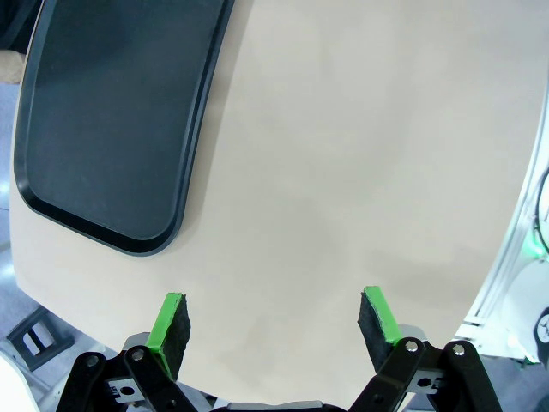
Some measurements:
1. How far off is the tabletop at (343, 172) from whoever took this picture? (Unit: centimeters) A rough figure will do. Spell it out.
Twenty-six centimetres
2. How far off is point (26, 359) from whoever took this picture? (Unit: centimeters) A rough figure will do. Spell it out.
One hundred twenty-three centimetres
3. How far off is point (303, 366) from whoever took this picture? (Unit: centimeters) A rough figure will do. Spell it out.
Thirty-one centimetres
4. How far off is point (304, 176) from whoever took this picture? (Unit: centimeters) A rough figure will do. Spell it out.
Twenty-six centimetres
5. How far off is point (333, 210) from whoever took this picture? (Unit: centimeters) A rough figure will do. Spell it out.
Twenty-seven centimetres
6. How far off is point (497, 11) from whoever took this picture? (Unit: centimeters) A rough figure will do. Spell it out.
Twenty centimetres
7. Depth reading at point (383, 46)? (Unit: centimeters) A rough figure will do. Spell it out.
Twenty-three centimetres
